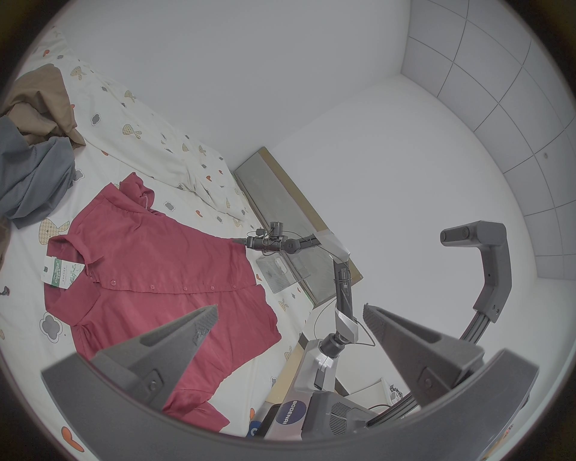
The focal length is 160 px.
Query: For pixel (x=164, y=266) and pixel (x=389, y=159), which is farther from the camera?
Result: Of pixel (x=164, y=266) and pixel (x=389, y=159), the more distant from the viewpoint is pixel (x=389, y=159).
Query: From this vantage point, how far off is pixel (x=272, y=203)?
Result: Pixel (x=272, y=203) has a depth from the camera of 1333 mm.
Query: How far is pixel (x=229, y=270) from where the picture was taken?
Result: The image puts pixel (x=229, y=270) at a depth of 564 mm.
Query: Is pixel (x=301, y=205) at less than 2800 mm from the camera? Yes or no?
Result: Yes
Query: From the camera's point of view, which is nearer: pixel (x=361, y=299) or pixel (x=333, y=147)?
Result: From the camera's viewpoint, the closer of pixel (x=361, y=299) and pixel (x=333, y=147) is pixel (x=361, y=299).
